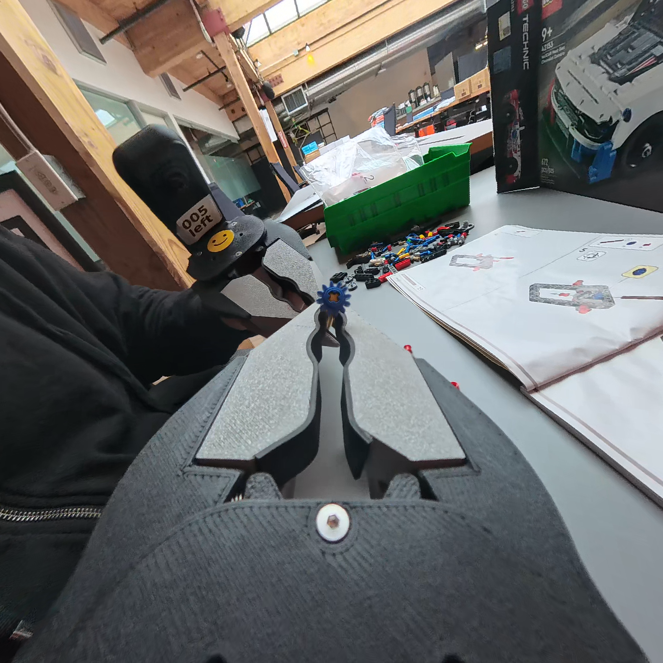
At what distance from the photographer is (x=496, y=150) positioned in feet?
1.634

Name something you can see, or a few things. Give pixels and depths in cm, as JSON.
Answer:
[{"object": "gear", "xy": [333, 296], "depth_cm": 12.3}, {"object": "green bin", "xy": [398, 208], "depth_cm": 53.7}]

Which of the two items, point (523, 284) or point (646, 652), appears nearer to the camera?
point (646, 652)

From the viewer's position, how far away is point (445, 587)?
42 millimetres

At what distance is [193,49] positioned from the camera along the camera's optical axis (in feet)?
12.955

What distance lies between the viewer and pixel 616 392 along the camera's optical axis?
167 millimetres

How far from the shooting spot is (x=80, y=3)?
306.4 cm

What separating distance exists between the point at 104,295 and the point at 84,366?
0.410 ft

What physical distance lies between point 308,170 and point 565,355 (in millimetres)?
620

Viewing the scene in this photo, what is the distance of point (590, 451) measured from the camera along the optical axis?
154 mm

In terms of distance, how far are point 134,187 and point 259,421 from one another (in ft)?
0.619

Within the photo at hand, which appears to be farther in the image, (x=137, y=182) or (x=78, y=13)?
(x=78, y=13)

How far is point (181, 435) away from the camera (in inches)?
2.72

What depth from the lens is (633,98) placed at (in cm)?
29.1

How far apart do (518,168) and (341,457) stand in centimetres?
56.8

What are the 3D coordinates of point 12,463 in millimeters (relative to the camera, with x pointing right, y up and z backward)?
(-220, -91, -192)

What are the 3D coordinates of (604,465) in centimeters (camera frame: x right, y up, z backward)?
(14.3, -7.0, -14.6)

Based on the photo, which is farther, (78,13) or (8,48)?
(78,13)
